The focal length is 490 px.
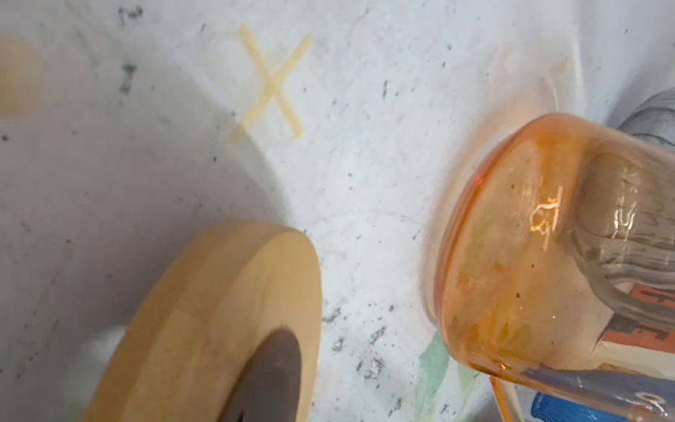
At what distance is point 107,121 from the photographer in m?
0.089

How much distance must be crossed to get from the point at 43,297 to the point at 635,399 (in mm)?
193

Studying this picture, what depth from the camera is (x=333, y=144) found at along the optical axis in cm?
14.7

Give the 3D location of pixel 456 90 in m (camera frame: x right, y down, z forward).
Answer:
(0.038, -0.039, 0.192)

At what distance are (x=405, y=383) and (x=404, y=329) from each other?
32 millimetres

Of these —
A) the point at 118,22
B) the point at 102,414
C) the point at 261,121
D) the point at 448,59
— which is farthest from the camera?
the point at 448,59

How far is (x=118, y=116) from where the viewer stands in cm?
9.1

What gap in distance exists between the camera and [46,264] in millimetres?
86

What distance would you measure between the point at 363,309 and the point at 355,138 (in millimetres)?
63

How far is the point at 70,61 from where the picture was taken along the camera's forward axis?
8.0 cm

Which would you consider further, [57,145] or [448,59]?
[448,59]

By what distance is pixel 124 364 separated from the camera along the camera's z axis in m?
0.068

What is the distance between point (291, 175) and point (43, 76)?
0.233 feet

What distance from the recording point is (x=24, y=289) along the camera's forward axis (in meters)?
0.083

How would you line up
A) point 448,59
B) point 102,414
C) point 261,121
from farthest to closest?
1. point 448,59
2. point 261,121
3. point 102,414

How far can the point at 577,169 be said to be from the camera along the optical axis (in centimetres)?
20.8

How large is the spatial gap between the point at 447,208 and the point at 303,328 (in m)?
0.107

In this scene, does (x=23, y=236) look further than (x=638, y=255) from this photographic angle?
No

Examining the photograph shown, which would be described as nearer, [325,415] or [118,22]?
[118,22]

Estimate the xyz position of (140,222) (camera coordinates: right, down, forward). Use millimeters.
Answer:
(-42, 2, 101)

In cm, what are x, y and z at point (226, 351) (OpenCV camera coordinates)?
(-1.9, 2.3, 8.3)

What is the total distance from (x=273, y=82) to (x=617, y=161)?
0.452 ft

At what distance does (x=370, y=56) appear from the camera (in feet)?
0.487
